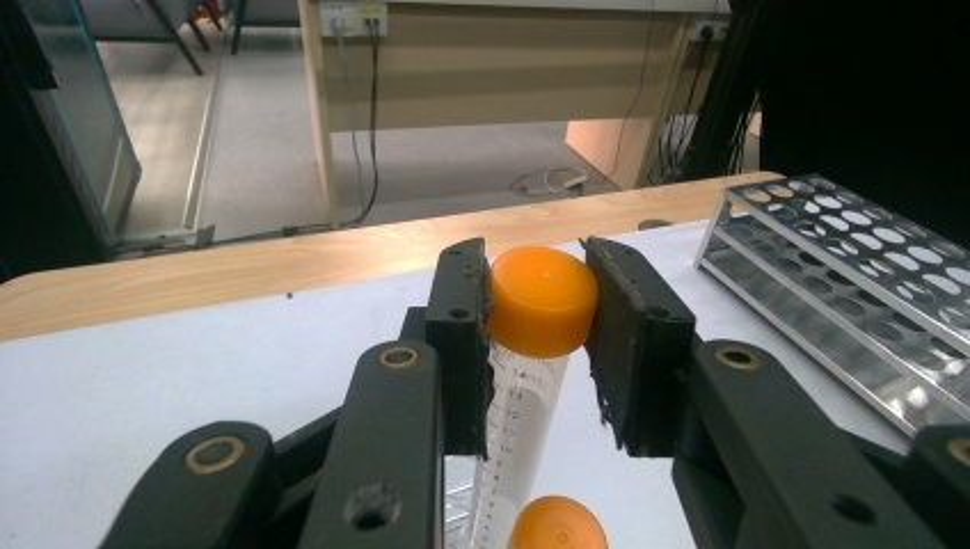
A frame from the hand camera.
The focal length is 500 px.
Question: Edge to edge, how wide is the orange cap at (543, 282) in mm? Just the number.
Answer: 20

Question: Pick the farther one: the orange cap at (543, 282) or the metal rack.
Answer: metal rack

